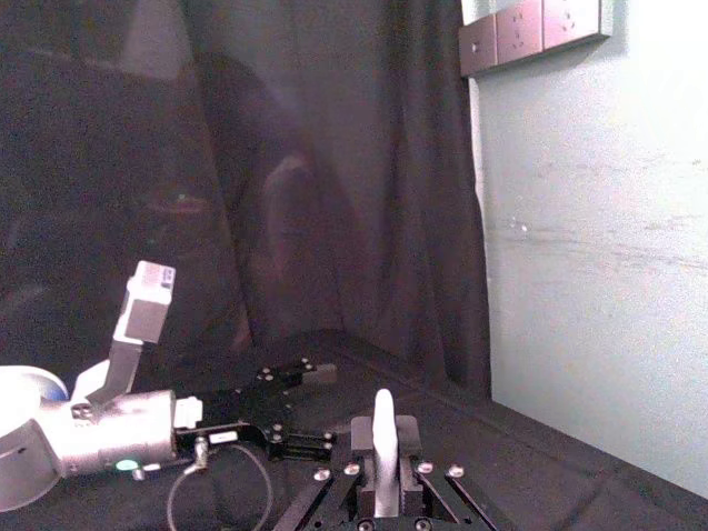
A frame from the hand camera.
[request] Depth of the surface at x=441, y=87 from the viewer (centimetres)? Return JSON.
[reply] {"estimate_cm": 84.0}
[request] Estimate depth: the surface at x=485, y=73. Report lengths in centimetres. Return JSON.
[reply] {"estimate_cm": 81.4}
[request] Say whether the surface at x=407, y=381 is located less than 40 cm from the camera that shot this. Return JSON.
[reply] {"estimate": false}
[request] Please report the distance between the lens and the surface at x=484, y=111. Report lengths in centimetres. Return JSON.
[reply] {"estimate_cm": 85.2}
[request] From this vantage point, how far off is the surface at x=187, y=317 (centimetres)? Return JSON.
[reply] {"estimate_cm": 78.6}
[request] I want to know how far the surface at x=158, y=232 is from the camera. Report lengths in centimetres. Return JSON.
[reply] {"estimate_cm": 73.7}
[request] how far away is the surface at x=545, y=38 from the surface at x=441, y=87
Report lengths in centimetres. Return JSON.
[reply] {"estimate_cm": 20.4}
